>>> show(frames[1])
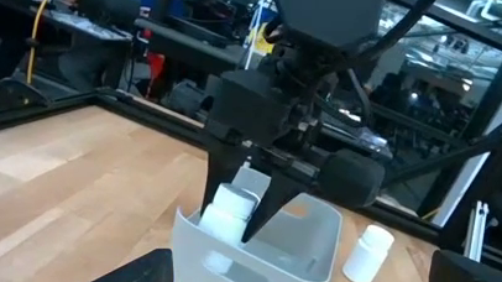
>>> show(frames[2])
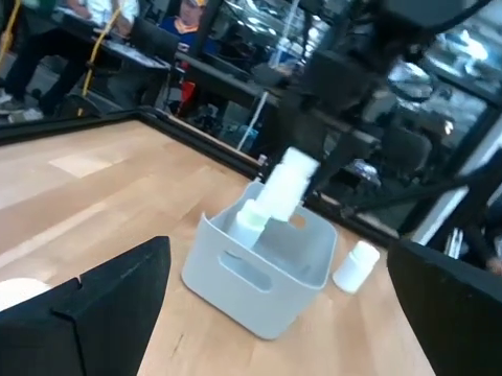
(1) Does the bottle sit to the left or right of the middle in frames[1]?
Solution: right
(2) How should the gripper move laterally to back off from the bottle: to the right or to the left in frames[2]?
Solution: left
